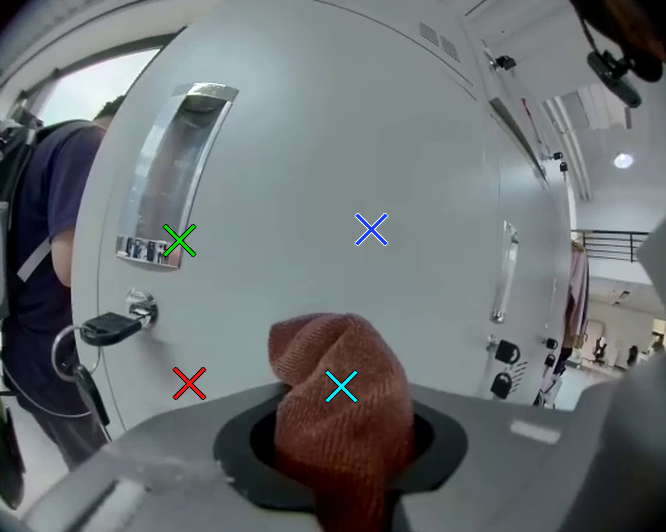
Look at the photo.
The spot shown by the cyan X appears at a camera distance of 6 centimeters.
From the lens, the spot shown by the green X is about 7 centimeters away.
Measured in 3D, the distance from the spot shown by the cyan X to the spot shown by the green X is 9 centimeters.
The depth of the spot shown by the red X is 7 centimeters.
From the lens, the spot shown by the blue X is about 10 centimeters away.
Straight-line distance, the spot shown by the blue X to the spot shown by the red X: 13 centimeters.
